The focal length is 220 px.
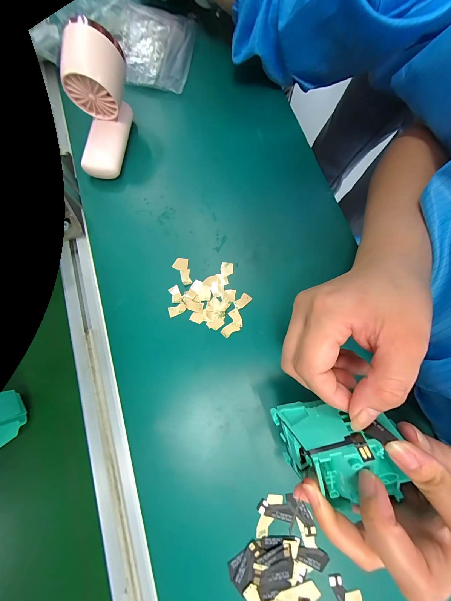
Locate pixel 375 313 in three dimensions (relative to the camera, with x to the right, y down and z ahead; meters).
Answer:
(0.087, 0.008, 0.129)

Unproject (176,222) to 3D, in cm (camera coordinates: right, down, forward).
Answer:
(-5.9, -9.3, 26.4)

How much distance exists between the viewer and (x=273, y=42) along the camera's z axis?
0.830 ft

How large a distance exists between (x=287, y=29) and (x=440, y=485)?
404 mm

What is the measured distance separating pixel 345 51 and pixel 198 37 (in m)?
0.22

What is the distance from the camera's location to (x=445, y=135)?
7.79 inches

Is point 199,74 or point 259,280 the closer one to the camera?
point 259,280

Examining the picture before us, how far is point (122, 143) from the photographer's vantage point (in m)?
0.28

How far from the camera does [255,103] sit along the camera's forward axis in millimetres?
308

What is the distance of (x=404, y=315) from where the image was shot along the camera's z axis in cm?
12.6

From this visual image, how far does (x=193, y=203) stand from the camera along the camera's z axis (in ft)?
0.88

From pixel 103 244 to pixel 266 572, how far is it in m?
0.36

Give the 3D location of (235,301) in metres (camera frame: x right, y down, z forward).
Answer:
(0.011, 0.001, 0.246)

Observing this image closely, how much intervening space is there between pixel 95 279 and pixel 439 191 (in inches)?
12.93

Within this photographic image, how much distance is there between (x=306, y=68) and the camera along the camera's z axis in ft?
0.87

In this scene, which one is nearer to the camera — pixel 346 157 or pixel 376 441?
pixel 376 441

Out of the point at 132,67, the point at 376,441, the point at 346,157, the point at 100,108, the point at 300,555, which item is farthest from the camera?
the point at 346,157

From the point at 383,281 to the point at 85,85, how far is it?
33.7 cm

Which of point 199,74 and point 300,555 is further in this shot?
point 199,74

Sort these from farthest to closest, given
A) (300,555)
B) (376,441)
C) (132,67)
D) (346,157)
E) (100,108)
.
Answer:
1. (346,157)
2. (132,67)
3. (100,108)
4. (300,555)
5. (376,441)

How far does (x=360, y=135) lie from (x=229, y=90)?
391mm

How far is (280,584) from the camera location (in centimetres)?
19.1

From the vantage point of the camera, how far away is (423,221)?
17.1 centimetres
